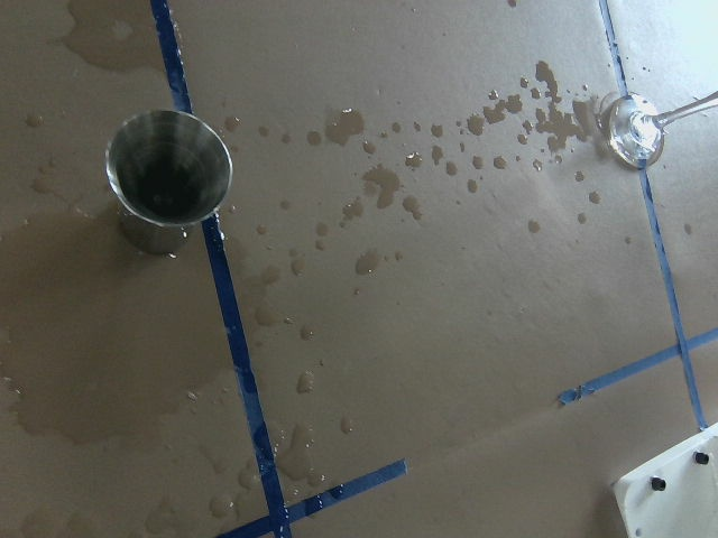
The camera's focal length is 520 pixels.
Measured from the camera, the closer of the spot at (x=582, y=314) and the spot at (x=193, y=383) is the spot at (x=193, y=383).
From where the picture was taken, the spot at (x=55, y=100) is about 298 millimeters away.
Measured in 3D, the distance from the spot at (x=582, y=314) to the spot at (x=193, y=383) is 317 millimeters.
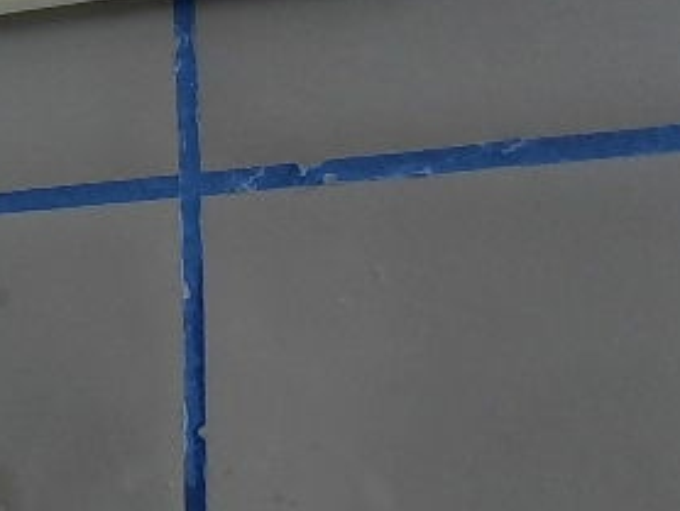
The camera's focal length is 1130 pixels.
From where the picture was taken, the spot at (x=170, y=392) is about 468 millimeters away.
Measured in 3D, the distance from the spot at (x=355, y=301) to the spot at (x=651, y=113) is 128 millimeters.
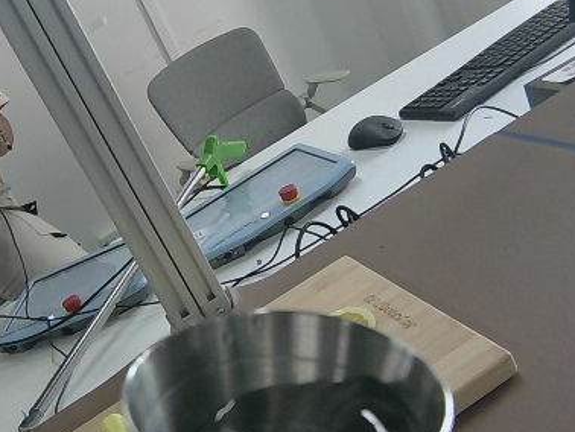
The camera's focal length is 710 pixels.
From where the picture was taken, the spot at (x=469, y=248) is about 658 millimeters away.
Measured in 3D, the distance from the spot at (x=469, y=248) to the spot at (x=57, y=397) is 593 millimeters.
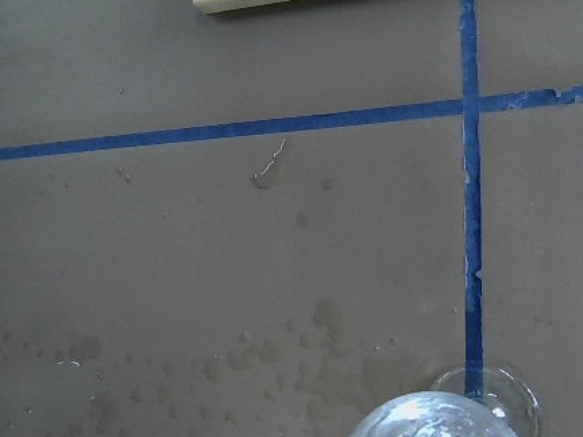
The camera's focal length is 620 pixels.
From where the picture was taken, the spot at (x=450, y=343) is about 372 millimeters away.
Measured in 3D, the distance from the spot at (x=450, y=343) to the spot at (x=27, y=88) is 394 millimeters.
